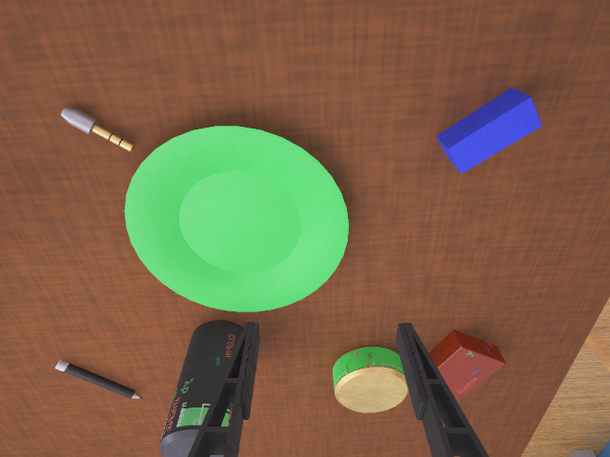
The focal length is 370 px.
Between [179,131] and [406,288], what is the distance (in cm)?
25.7

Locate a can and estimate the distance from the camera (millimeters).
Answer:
(198,386), 325 millimeters

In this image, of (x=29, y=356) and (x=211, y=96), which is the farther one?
(x=29, y=356)

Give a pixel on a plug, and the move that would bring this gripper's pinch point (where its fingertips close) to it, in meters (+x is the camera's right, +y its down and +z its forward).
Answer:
(92, 127), offset (-0.164, -0.118, 0.112)

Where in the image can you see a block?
(490, 129)

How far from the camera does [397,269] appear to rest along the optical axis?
36.0 cm

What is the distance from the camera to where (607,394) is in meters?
1.90

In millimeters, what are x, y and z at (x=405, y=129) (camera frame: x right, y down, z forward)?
(77, -76, 284)

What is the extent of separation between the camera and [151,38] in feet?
0.81

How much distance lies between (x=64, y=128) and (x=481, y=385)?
0.53m

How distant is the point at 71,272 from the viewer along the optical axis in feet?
1.16

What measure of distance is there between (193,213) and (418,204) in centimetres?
19.4

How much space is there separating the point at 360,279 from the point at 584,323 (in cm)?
26.3

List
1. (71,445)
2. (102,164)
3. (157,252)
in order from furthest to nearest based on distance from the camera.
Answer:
(71,445), (157,252), (102,164)

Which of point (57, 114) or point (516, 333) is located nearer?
point (57, 114)

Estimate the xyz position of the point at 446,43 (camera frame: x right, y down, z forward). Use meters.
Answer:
(0.096, -0.126, 0.251)

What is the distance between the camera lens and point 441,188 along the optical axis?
31.2 cm

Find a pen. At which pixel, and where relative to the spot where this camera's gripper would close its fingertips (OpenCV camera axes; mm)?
(96, 380), offset (-254, 135, 277)

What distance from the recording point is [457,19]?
0.798 ft

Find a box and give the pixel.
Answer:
(465, 362)

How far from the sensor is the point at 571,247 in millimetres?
349

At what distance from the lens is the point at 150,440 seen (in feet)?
1.72

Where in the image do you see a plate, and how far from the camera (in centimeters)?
(236,219), 32.0 centimeters
